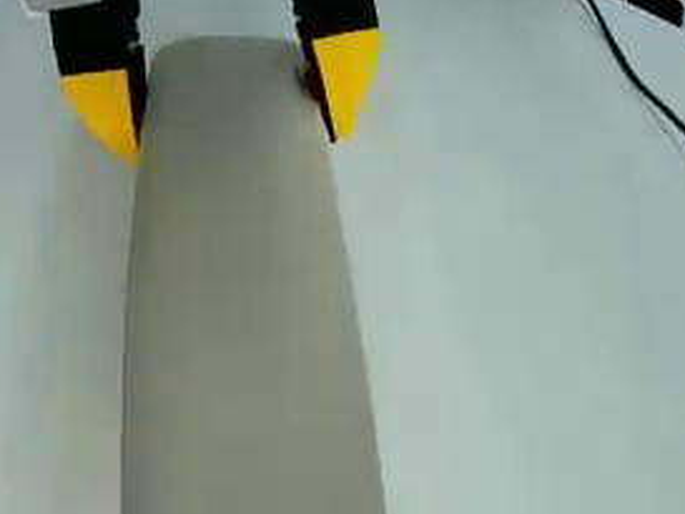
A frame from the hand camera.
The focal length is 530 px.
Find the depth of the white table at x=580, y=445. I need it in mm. 195
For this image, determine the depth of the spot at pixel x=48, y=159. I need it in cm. 22.1
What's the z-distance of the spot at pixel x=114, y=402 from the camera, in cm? 16.5
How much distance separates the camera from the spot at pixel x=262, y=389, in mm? 103
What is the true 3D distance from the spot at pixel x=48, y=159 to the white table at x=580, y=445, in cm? 26.9
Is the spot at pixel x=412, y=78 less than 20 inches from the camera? yes
